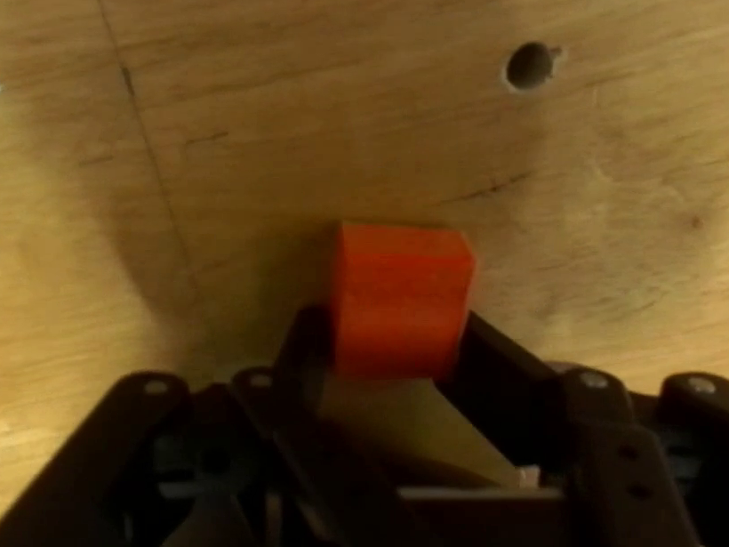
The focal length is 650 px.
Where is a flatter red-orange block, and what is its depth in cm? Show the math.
Location: (404, 265)
Edges: (397, 378), (407, 227)
Size in the image = sqrt((407 - 397)^2 + (378 - 227)^2) = 151 px
Physical size ≈ 3.3 cm
Depth = focal length * physical size / size in the image = 650 * 3.3 / 151 = 14.2 cm
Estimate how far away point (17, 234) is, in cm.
15.0
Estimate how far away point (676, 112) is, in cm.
13.7
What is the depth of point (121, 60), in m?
0.130
